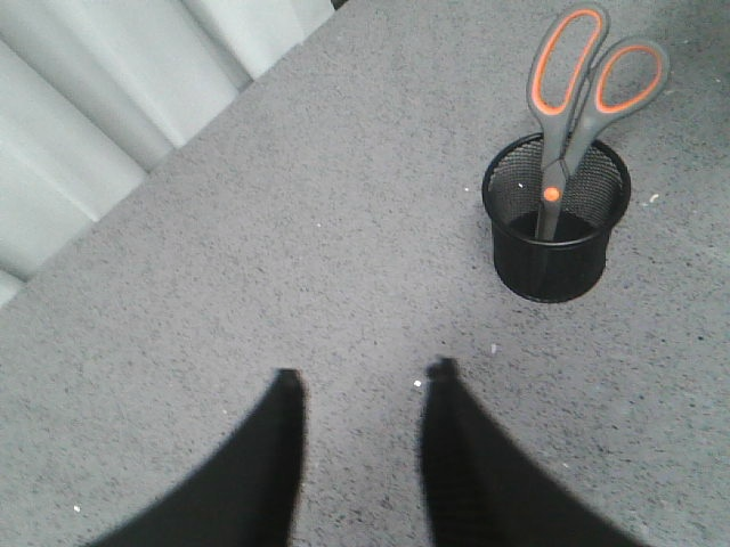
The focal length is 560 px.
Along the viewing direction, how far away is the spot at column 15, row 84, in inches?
17.5 inches
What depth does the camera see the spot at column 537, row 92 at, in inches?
14.3 inches
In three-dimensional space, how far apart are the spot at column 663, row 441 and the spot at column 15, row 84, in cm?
53.4 centimeters
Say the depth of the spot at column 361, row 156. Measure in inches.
20.9 inches
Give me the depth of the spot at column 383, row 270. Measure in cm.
46.7 centimeters
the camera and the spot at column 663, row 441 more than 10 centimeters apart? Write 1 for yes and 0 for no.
1
